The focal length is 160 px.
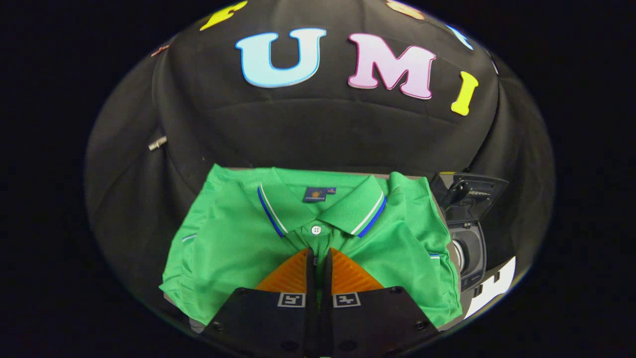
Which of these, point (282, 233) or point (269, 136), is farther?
point (269, 136)

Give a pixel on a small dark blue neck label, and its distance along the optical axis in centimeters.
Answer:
(318, 194), 21.5 centimeters

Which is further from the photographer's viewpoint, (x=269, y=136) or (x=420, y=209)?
(x=269, y=136)

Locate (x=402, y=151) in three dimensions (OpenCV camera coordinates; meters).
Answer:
(0.376, -0.180, 0.670)

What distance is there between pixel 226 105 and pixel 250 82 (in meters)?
0.148

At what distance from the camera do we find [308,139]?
63.1cm

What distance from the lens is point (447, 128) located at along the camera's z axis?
1.805 ft

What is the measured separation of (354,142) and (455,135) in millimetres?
551

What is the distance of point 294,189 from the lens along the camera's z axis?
8.85 inches

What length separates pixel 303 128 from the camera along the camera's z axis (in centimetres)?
59.0

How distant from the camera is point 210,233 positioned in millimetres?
161

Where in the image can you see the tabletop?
(456, 256)

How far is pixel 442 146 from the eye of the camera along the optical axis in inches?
24.81

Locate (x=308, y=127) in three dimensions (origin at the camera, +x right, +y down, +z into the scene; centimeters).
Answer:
(-4.9, -25.8, 59.0)

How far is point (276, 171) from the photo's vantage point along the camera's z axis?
246mm

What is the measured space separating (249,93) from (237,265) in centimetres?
60.3

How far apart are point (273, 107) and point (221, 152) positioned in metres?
0.362

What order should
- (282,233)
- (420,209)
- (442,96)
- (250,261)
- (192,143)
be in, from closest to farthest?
(250,261), (282,233), (420,209), (442,96), (192,143)

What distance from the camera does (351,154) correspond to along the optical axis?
0.688 metres
